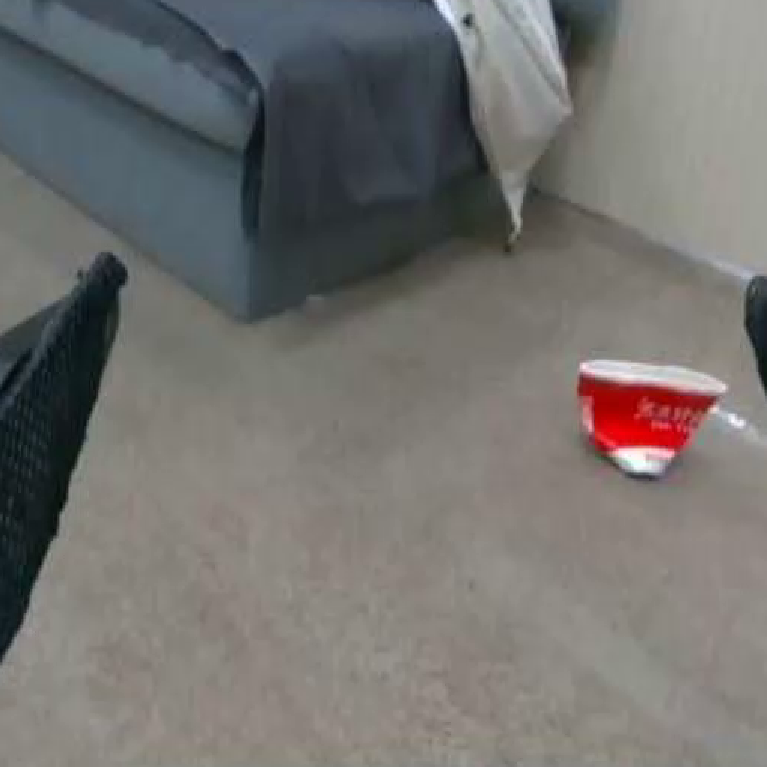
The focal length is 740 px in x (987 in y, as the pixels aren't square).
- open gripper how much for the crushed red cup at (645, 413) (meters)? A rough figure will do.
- 0.12 m
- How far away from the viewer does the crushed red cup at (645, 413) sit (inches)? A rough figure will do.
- 30 in
